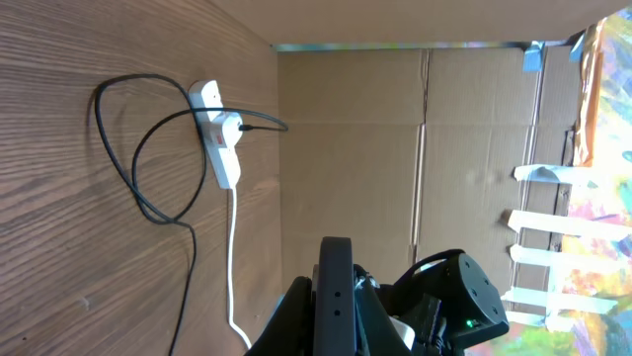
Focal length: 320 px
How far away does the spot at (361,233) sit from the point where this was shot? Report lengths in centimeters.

Around 106.0cm.

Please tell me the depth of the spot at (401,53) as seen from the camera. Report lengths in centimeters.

The spot at (401,53) sits about 92.7cm away.

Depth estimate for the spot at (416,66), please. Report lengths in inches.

Maybe 36.5in.

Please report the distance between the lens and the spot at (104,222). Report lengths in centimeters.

About 35.4cm.

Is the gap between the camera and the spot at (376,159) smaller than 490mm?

Nope.

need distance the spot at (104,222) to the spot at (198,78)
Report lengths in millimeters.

About 293mm, straight-line.

